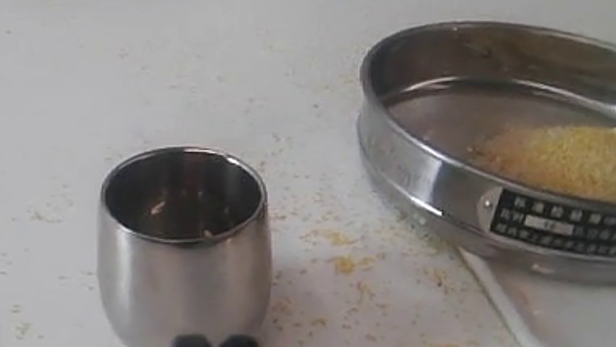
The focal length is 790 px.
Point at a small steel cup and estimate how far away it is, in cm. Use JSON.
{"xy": [183, 210], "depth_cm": 34.9}
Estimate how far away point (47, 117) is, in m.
0.51
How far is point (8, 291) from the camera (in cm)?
36.9
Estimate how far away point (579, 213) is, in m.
0.35
